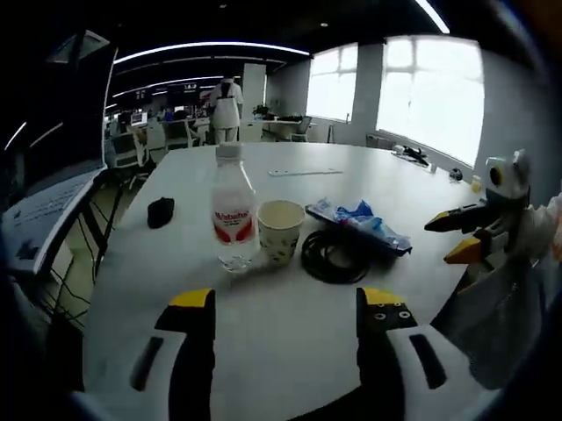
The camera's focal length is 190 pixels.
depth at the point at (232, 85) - 2.181 meters.
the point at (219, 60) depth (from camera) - 3.888 meters.
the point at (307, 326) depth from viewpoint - 0.189 meters.
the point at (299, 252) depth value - 0.305 meters.
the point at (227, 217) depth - 0.200 meters.
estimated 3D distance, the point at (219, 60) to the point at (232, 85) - 3.338 meters.
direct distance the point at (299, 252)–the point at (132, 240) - 0.332 meters.
